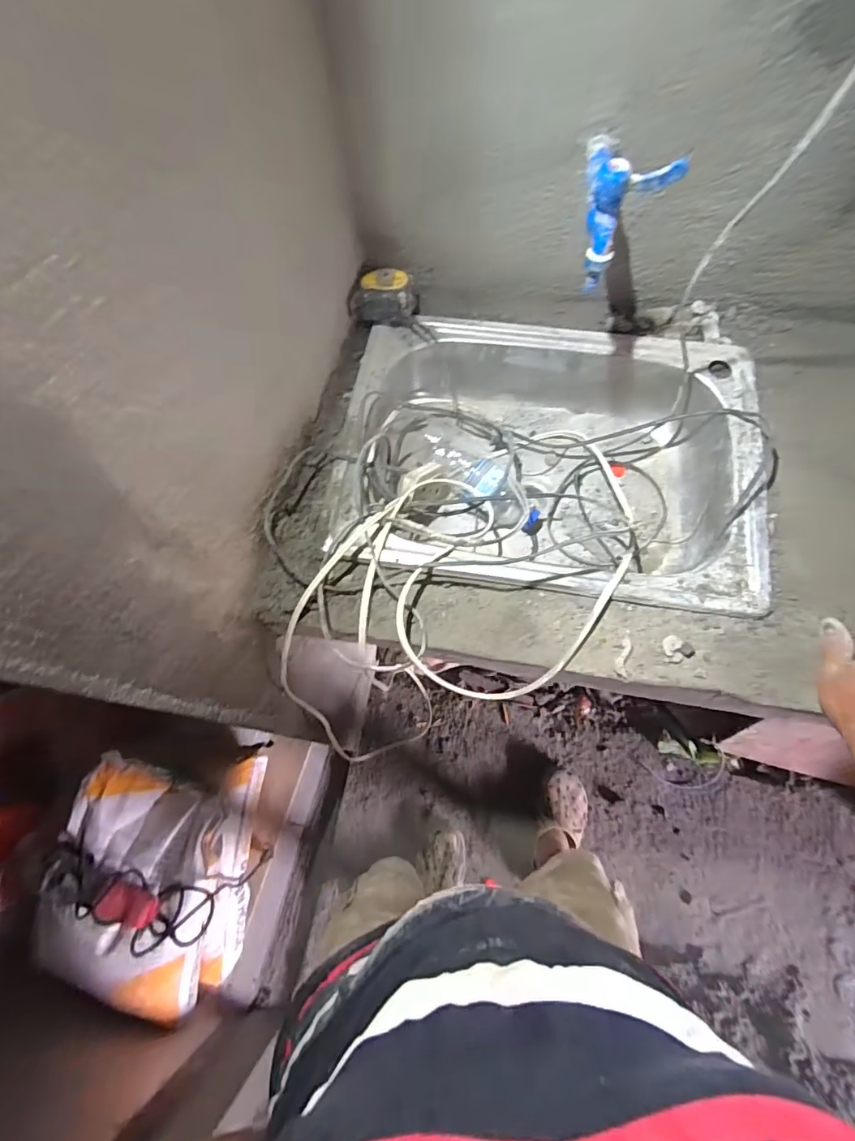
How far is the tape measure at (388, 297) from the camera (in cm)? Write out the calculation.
Edges: (349, 300), (418, 300)
Actual size ≈ 9.6 cm
Size in pixels = 418 − 349 = 69 px
Focal length ≈ 500 px
Distance from the camera = focal length × actual size ÷ size in pixels = 500 × 9.6 ÷ 69 = 69.6 cm
